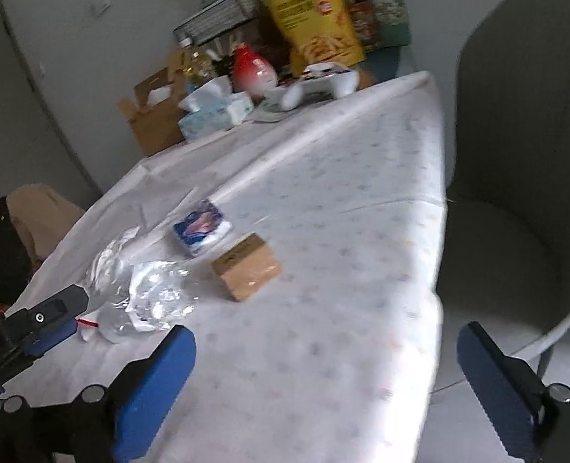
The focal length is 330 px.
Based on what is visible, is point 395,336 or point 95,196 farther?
point 95,196

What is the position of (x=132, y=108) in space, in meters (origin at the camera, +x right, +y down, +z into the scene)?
(-0.399, -0.311, 0.741)

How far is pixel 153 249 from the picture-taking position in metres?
0.390

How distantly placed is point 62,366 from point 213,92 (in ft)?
1.815

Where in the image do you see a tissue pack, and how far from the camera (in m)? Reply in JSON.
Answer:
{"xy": [212, 112], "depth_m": 0.613}

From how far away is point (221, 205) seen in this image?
1.311ft

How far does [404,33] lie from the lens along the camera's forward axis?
0.730 meters

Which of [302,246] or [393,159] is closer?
[302,246]

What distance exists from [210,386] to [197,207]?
0.226m

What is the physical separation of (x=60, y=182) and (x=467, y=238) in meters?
2.000

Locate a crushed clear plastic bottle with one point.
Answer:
(146, 292)

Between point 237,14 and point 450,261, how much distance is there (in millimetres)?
844

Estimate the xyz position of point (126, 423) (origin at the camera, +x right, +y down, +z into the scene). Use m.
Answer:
(-0.042, 0.048, 0.067)

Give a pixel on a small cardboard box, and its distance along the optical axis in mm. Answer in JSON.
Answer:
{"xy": [247, 266], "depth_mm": 254}

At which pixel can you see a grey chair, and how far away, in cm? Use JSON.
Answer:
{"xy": [555, 163], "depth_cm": 40.3}

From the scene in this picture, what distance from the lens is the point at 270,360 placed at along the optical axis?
21.1cm

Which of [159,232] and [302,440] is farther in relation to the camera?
[159,232]

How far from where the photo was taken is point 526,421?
54mm

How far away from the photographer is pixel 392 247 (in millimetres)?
243

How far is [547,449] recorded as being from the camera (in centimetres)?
4.0

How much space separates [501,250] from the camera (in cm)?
51.0
